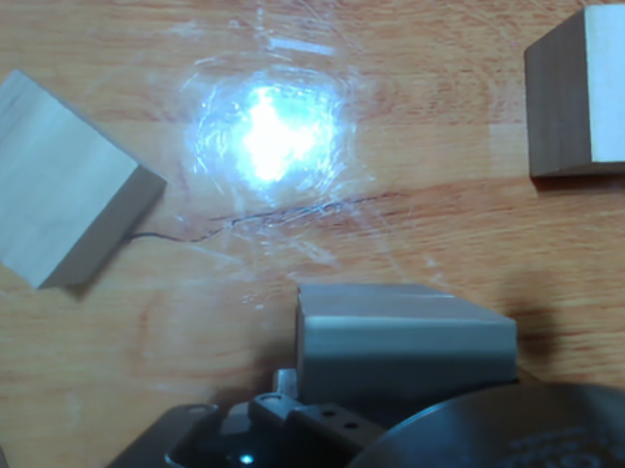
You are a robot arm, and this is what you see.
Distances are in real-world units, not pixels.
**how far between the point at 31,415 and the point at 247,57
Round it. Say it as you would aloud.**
nineteen centimetres

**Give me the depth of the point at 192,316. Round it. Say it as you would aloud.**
twenty-nine centimetres

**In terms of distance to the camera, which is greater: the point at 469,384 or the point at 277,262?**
the point at 277,262

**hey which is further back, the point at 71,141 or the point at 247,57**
the point at 247,57

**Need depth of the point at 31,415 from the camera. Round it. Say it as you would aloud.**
twenty-nine centimetres

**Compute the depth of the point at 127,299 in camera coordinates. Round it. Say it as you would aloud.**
twenty-nine centimetres

